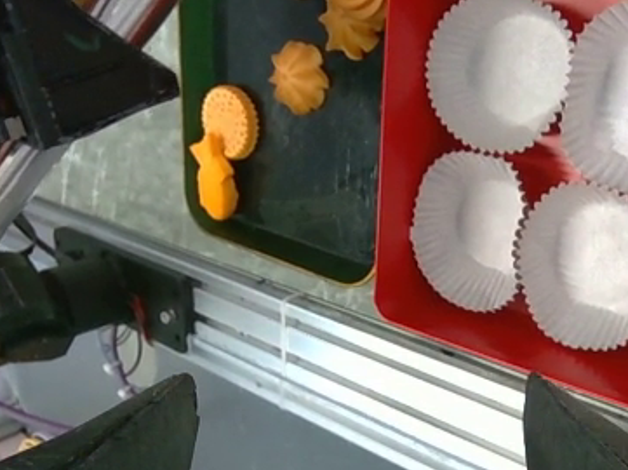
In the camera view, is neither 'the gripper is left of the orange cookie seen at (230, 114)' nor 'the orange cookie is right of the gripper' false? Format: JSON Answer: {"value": "no"}
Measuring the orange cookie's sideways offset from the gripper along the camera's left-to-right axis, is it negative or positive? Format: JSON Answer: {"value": "negative"}
